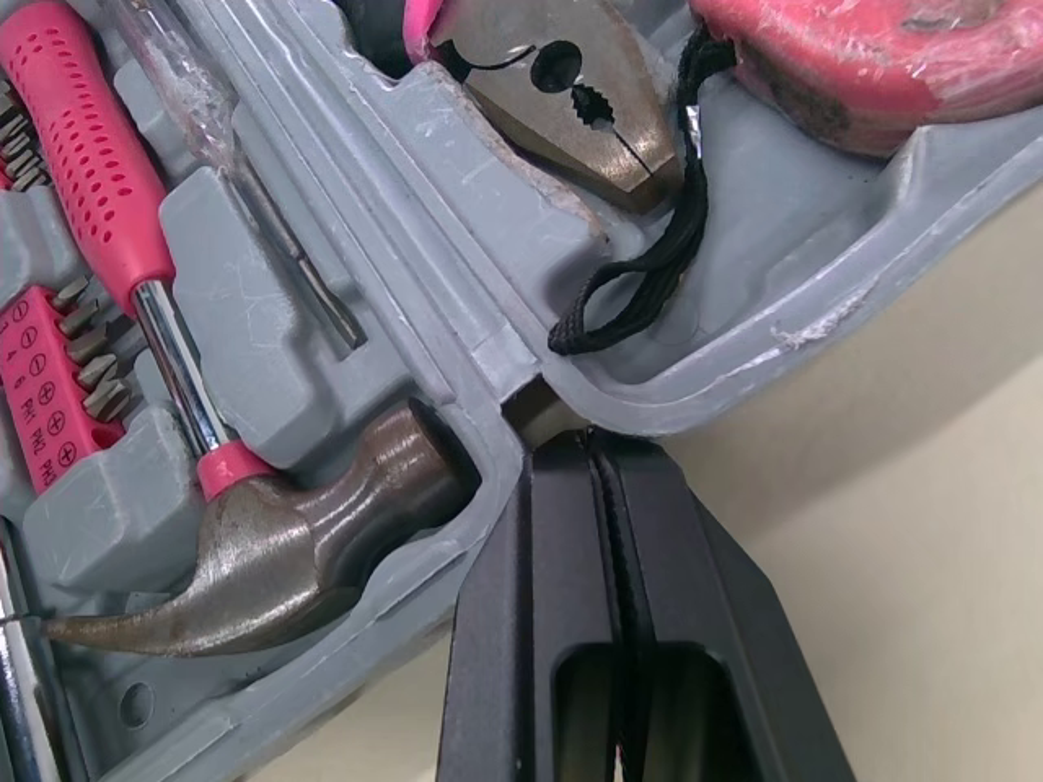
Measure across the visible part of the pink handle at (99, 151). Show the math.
Actual size ≈ 2.1 cm
Endpoints: (52, 172), (136, 136)
Size in pixels = √((136 - 52)² + (172 - 136)²) = 91 px
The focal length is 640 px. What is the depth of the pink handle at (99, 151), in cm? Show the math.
Distance from the camera = focal length · actual size / size in pixels = 640 · 2.1 / 91 = 14.8 cm
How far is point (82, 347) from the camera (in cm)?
13.6
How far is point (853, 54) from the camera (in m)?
0.088
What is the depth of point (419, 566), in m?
0.094
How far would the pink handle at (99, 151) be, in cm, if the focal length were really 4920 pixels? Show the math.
Distance from the camera = focal length · actual size / size in pixels = 4920 · 2.1 / 91 = 113.5 cm
